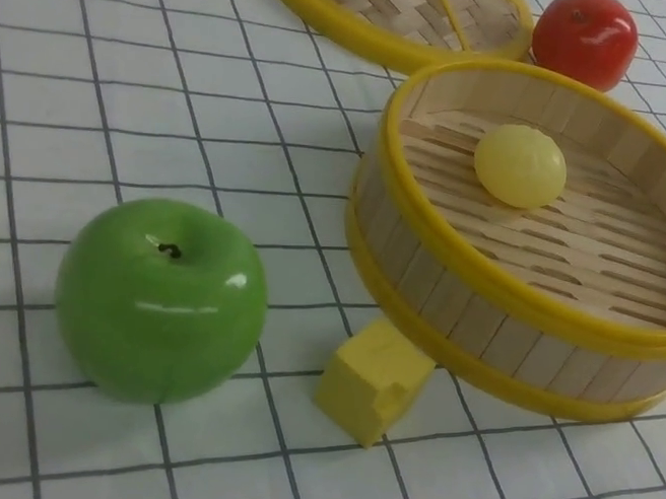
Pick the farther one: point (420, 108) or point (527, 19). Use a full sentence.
Of point (420, 108) and point (527, 19), the camera is farther from point (527, 19).

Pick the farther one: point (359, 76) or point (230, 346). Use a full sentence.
Of point (359, 76) and point (230, 346), the camera is farther from point (359, 76).

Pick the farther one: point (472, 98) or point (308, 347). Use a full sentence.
Of point (472, 98) and point (308, 347), the camera is farther from point (472, 98).

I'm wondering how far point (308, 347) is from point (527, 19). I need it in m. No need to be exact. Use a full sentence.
In the real scene, point (527, 19) and point (308, 347) are separated by 0.41 m, point to point.

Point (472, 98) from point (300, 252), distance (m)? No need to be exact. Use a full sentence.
Measured point to point, point (472, 98) and point (300, 252) are 0.16 m apart.

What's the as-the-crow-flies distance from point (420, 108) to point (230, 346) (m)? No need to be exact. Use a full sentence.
From point (420, 108) to point (230, 346) it is 0.24 m.

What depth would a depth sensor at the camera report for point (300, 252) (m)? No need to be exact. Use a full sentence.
The estimated depth of point (300, 252) from the camera is 0.50 m.

